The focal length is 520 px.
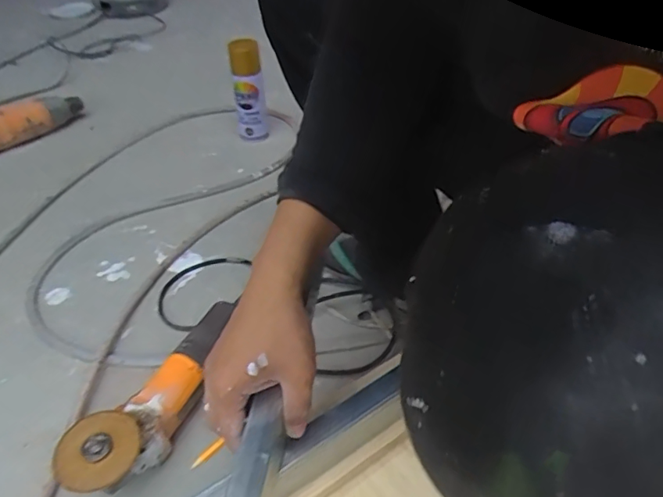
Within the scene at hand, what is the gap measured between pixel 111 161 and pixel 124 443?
69.8 cm

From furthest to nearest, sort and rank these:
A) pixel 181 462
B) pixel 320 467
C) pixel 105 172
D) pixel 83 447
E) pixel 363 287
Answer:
pixel 105 172 > pixel 363 287 > pixel 181 462 > pixel 83 447 > pixel 320 467

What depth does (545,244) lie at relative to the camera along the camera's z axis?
0.432 feet

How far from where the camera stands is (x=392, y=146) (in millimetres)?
476

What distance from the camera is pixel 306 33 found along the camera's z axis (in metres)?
0.517

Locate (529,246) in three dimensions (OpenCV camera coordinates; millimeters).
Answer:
(50, 0, 133)

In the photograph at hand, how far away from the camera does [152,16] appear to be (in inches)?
61.65

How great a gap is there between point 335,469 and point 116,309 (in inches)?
18.39

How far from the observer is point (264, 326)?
0.406 m

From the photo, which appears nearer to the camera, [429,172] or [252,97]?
[429,172]

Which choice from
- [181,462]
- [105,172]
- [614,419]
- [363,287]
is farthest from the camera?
[105,172]

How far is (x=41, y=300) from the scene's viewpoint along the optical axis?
791mm

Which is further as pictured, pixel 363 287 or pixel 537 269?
pixel 363 287

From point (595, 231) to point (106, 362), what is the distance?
0.691 m

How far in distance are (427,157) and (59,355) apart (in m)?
0.577

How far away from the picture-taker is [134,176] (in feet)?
3.661

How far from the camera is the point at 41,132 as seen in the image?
43.07 inches

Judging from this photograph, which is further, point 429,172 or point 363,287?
point 363,287

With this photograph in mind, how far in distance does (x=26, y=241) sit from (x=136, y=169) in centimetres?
30.8

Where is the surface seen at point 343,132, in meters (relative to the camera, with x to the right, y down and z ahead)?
(0.011, -0.102, 0.461)

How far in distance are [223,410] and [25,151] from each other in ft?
3.255

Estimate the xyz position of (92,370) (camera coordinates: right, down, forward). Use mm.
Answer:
(-310, 159, 682)

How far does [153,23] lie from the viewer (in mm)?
1569
